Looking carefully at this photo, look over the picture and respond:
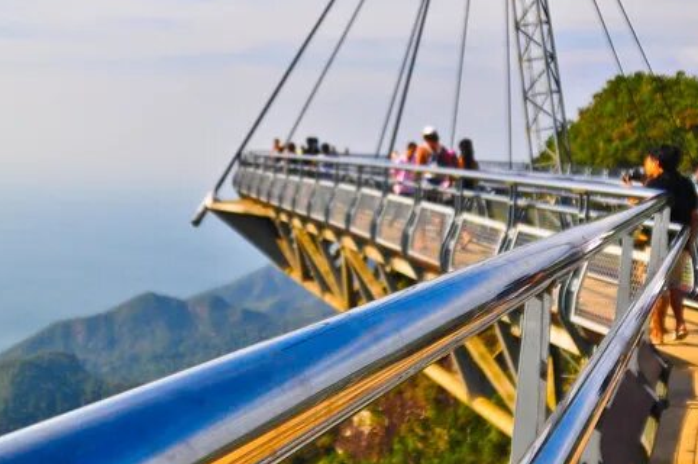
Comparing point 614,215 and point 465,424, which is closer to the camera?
point 614,215

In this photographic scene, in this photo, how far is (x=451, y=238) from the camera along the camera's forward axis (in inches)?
533

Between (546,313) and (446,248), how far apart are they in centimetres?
1124

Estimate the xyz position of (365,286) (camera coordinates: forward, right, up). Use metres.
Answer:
(22.13, 0.36, -1.18)

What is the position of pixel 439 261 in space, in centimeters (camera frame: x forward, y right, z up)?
(1368, 122, -40)

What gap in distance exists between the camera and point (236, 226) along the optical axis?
33.2 m

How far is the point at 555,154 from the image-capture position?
42.3 m

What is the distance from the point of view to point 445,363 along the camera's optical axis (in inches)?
589

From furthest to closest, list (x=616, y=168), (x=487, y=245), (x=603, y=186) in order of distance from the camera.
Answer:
(x=616, y=168) → (x=487, y=245) → (x=603, y=186)

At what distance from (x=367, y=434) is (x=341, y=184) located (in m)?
7.65

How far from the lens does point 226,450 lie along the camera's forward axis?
2.37 ft

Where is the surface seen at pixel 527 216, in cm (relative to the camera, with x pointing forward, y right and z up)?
(1326, 233, 20)

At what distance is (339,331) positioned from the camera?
3.29 feet

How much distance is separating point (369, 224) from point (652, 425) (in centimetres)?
1268

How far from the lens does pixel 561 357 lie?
10709 millimetres

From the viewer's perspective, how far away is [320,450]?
2.19 m

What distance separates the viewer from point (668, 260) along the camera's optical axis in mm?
5149

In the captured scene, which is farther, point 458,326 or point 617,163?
point 617,163

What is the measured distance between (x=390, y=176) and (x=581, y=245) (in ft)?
56.9

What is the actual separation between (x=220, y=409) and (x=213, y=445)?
0.04 meters

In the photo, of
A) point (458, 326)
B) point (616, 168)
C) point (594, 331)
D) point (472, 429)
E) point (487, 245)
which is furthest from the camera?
point (616, 168)

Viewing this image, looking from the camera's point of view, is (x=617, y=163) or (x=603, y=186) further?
(x=617, y=163)

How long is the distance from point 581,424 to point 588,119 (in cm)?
4844
